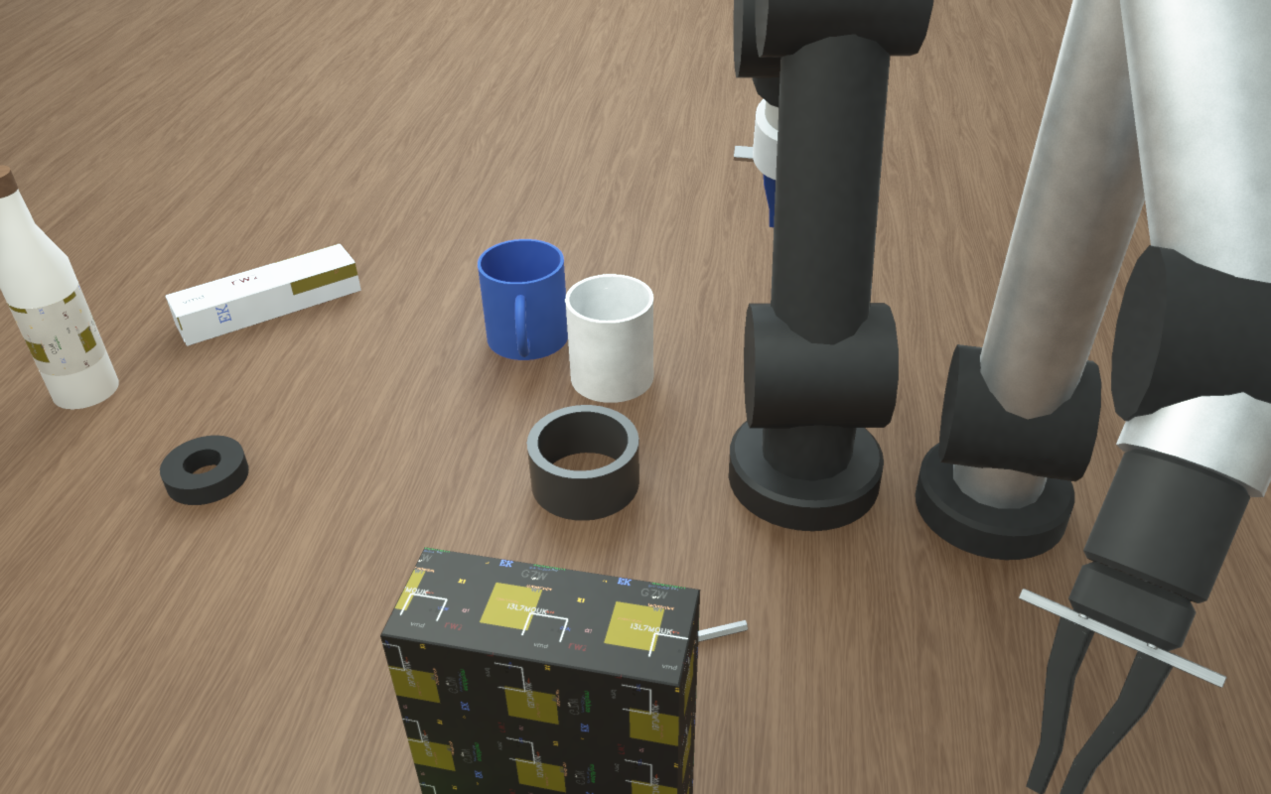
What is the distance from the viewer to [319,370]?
40.60 inches

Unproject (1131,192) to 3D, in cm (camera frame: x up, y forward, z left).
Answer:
(12.3, 62.4, -29.8)

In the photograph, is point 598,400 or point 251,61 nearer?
point 598,400

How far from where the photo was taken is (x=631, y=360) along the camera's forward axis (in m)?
0.960

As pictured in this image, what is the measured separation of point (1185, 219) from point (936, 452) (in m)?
0.381

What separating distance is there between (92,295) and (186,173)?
295 mm

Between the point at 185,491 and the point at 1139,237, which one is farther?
the point at 1139,237

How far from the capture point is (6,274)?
0.900m

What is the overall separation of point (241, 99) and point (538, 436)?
0.985 meters

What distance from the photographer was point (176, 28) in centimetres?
181.5

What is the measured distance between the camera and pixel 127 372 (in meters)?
1.033

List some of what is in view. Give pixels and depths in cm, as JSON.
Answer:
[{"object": "box", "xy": [263, 294], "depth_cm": 108.2}]

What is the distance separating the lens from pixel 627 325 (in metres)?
0.933

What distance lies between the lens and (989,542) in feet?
2.656

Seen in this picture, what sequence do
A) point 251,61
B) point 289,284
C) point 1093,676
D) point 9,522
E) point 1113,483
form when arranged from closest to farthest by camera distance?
1. point 1113,483
2. point 1093,676
3. point 9,522
4. point 289,284
5. point 251,61

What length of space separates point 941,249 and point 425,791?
859 mm

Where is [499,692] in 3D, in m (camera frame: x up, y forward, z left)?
(-0.148, 0.519, 0.068)

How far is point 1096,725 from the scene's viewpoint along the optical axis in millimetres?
705
